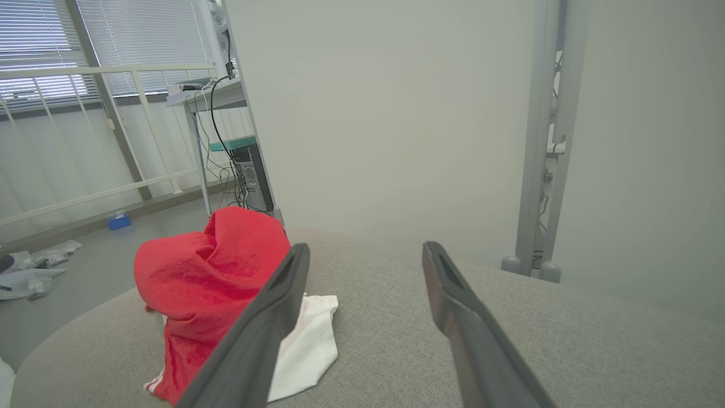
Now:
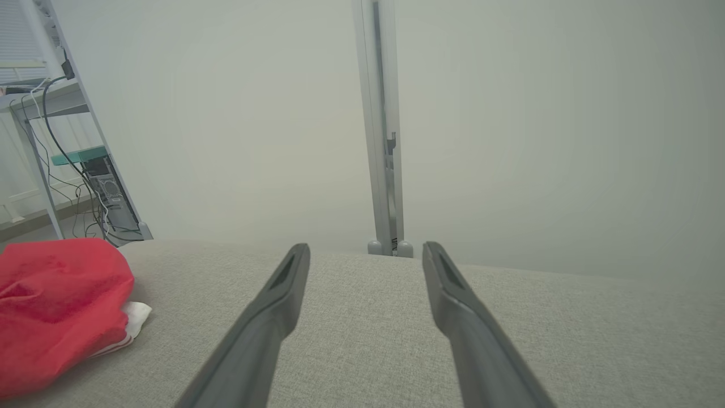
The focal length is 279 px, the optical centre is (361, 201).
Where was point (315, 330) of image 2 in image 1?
hidden
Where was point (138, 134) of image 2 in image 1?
[283, 128]
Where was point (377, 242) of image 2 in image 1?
[515, 259]
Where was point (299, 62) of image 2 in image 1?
[455, 58]
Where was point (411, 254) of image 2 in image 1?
[559, 281]
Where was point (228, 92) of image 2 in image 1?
[372, 91]
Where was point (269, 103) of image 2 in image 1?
[413, 102]
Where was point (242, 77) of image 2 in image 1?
[389, 76]
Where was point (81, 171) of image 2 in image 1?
[230, 157]
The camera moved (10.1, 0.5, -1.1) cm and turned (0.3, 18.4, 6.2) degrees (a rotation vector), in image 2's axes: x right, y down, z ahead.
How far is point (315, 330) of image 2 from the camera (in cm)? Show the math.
Same point in image 1: hidden, so can't triangulate
Depth by eye ≈ 26.1 cm
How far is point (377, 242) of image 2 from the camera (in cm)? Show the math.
Same point in image 1: (515, 259)
Lens distortion: small
Without the rotation = (515, 259) rotated by (-0.3, -18.4, -6.2) degrees = (418, 243)
Parallax in x = 418 - 377 = 41 px
Pixels from centre = 418 - 361 = 57 px
Depth = (focal length · move right - pixels from centre · move ahead) / parallax = (279 · 10.1 - 57 · (-1.1)) / 41 = (2817.9 - (-62.7)) / 41 = 2880.6 / 41 = 70.3 cm
